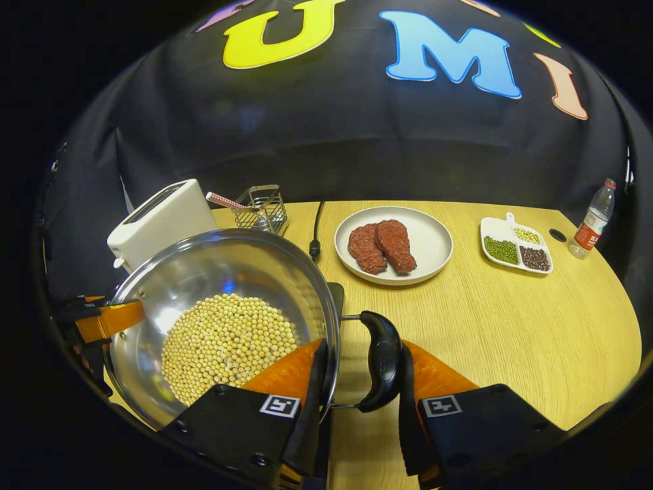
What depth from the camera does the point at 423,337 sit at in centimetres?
23.2

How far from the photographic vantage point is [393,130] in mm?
415

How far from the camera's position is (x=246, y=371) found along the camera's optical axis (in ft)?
0.541

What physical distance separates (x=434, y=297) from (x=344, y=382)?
18.3 centimetres

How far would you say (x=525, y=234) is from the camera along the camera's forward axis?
1.070 ft

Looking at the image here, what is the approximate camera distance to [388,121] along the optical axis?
1.322 feet

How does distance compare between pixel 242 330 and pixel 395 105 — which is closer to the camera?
pixel 242 330

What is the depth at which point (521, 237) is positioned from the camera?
0.319 m

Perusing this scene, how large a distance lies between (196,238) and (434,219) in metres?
0.395

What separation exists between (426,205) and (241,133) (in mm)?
510

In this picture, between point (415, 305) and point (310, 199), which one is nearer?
point (415, 305)

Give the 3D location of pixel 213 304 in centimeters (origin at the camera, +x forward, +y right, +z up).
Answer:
(23.1, -14.0, -7.9)

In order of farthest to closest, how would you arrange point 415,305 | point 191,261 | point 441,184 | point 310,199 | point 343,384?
point 310,199 > point 441,184 > point 415,305 > point 191,261 > point 343,384

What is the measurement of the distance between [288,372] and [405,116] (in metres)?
0.532

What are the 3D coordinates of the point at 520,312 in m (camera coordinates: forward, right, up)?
(0.212, 0.280, -0.114)

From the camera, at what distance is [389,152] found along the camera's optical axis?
452mm

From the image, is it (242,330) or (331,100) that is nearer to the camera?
(242,330)

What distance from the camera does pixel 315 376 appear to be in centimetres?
9.1

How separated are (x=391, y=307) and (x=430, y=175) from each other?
0.384 meters

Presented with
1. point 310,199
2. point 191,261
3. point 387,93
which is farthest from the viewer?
point 310,199

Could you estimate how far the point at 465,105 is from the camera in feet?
1.072

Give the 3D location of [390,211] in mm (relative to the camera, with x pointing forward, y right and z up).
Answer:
(429, 131, 79)

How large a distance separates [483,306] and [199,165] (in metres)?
0.750
